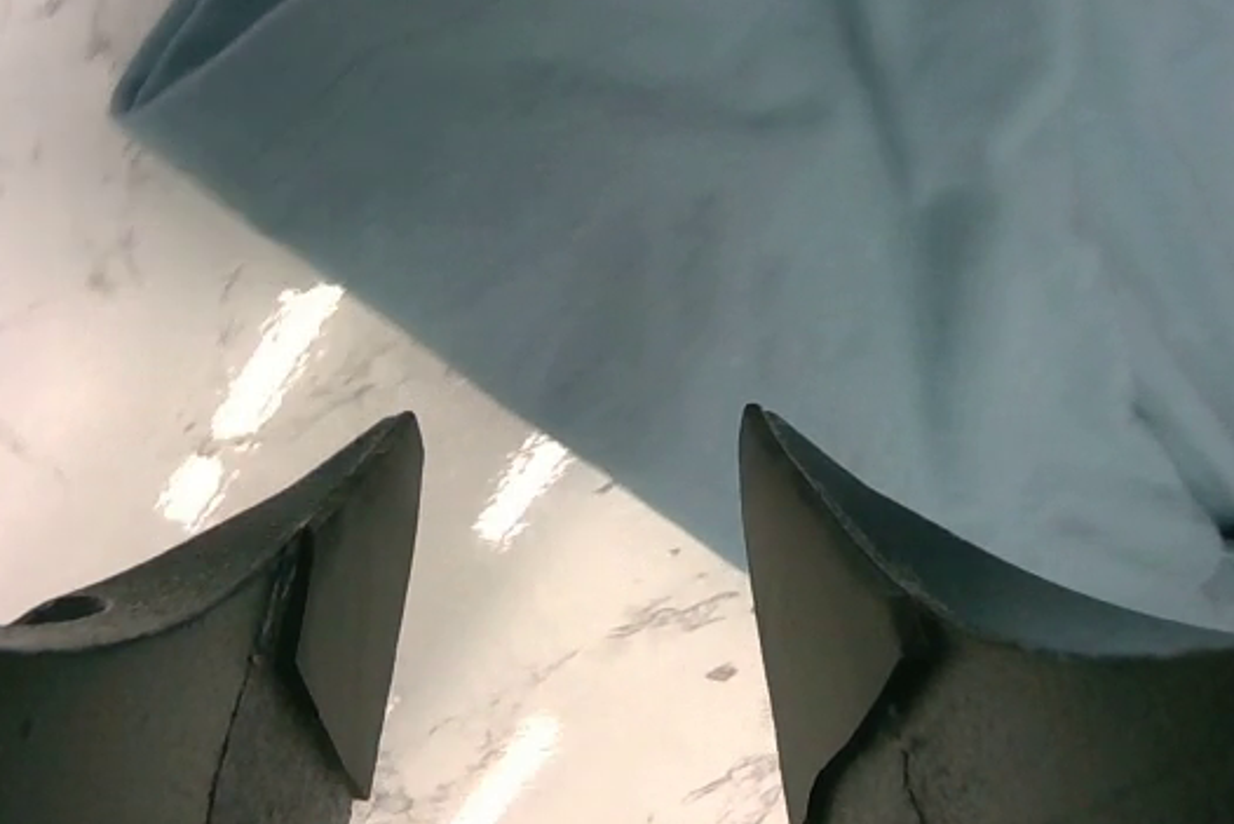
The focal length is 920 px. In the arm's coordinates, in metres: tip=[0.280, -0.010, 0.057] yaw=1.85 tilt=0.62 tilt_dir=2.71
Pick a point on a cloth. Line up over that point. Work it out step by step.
Cloth: at (871, 97)
Spot straight below the gripper: (475, 323)
Error right in the picture ≈ 0.096 m
Error up in the picture ≈ 0.039 m
Picture right, in the arm's axes = (cos(yaw), sin(yaw)) = (cos(1.85), sin(1.85)) = (-0.276, 0.961)
Picture up, in the arm's axes = (-sin(yaw), cos(yaw)) = (-0.961, -0.276)
Move = error right × picture right + error up × picture up = 0.096 × (-0.276, 0.961) + 0.039 × (-0.961, -0.276) = (-0.064, 0.081) m
New position = tip + move = (0.280, -0.010) + (-0.064, 0.081) = (0.216, 0.071) m
Distance to move = √((-0.064)² + 0.081²) = 0.103 m
Already lined up (within 0.02 m)? 0.103 ≥ 0.02, so no
